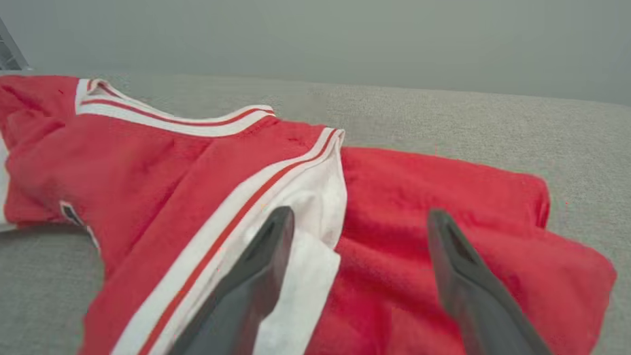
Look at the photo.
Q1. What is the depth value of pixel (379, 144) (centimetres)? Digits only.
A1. 24.7

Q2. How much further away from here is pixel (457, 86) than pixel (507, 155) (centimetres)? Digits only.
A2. 26.4

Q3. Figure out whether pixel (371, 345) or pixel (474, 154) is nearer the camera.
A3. pixel (371, 345)

